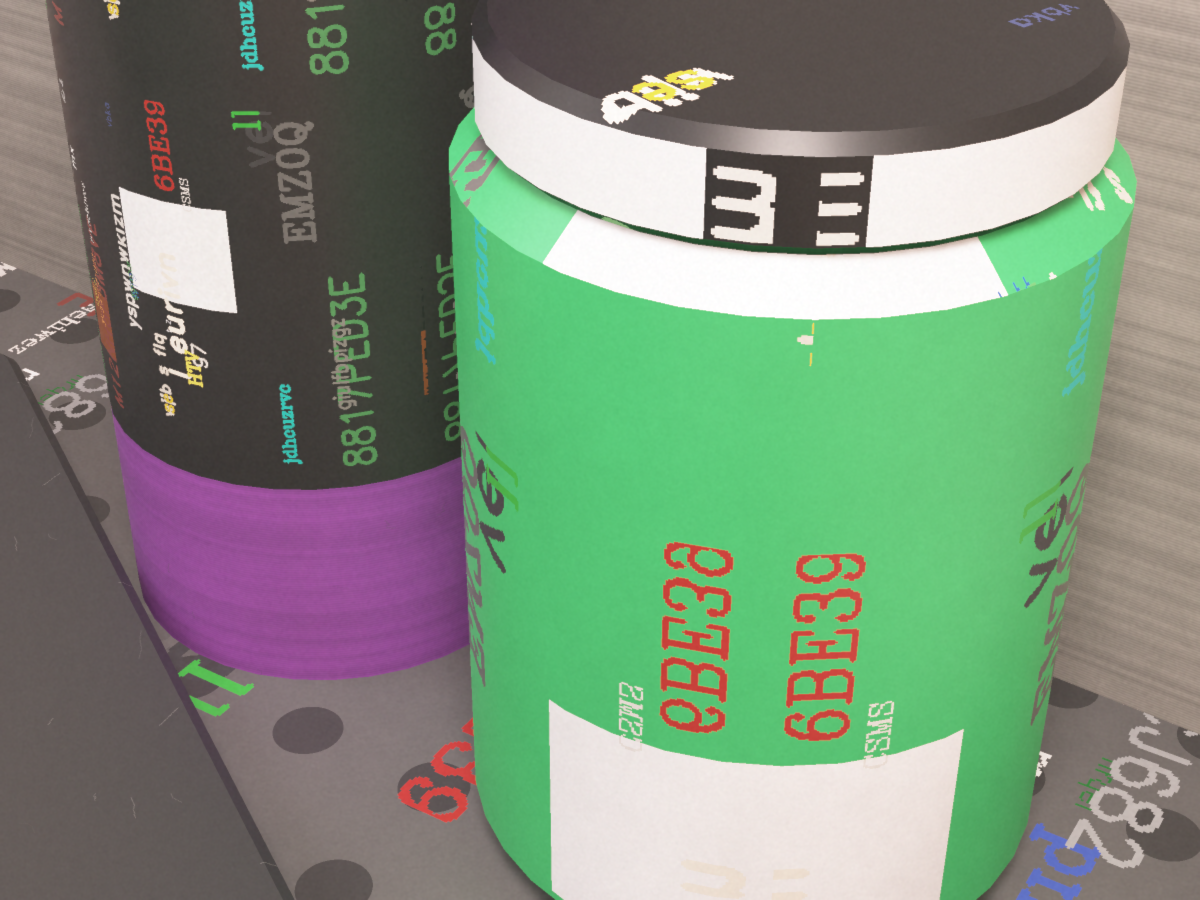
Q1. How far is pixel <372, 109> from the jar at <777, 429> in mm? Number only.
A1. 90

Q2. Is the jar at <777, 429> at less than 300 mm from the camera? (yes/no)
A2. yes

Q3. From the camera, how far is pixel <381, 661> in mm? Number only.
A3. 331

Q4. what is distance between pixel <902, 393> and pixel <613, 711>
Report lengths in mm. Number only.
A4. 62

Q5. How far from pixel <1102, 26> is pixel <505, 297> in mm? Number only.
A5. 80

